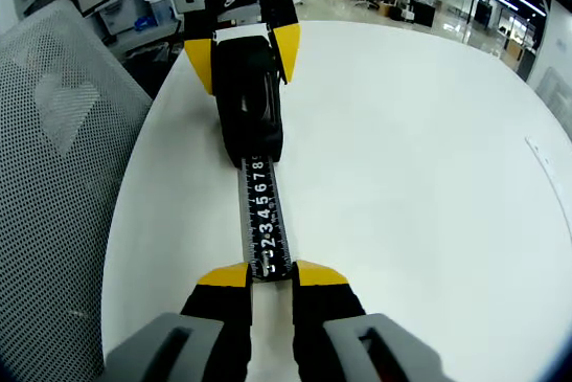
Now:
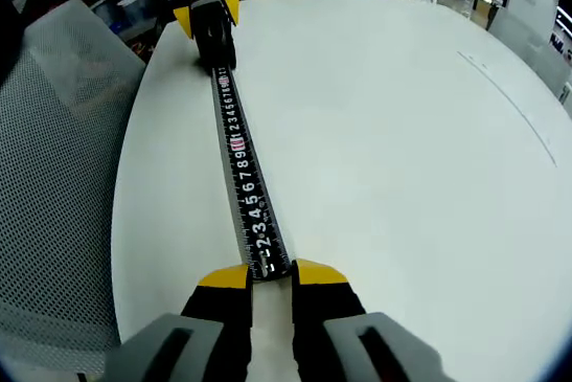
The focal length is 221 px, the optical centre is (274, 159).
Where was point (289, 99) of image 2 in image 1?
[358, 254]
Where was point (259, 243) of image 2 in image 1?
moved
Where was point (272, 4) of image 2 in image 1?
[324, 34]
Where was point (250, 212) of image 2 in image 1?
moved
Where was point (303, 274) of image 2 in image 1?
on the gripper
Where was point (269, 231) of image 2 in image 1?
moved
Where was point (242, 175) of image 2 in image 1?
moved
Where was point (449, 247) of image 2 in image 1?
out of view
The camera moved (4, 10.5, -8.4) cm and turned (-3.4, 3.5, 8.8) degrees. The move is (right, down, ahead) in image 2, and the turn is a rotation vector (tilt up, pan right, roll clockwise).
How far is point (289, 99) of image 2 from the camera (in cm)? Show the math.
Same point in image 1: (358, 254)
Lens distortion: too large to triangulate
Depth ≈ 21.8 cm
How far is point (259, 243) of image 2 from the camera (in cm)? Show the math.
Same point in image 1: it moved, so can't triangulate
Depth ≈ 12.1 cm
